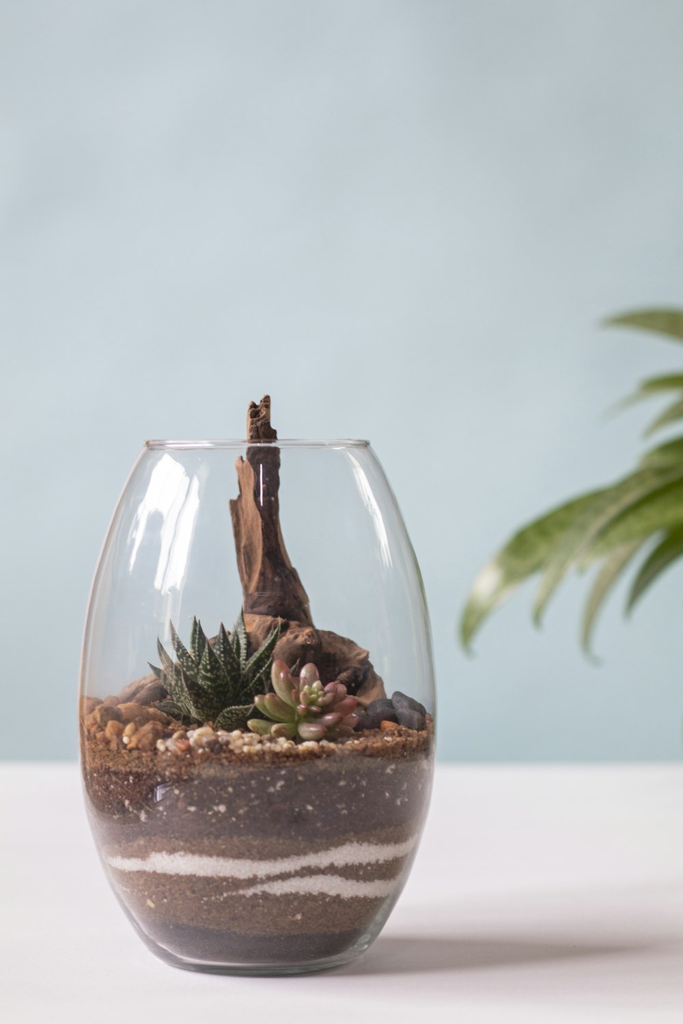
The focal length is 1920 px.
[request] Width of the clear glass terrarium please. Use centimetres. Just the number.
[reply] 14.5
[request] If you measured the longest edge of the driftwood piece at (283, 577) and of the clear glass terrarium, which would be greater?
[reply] clear glass terrarium
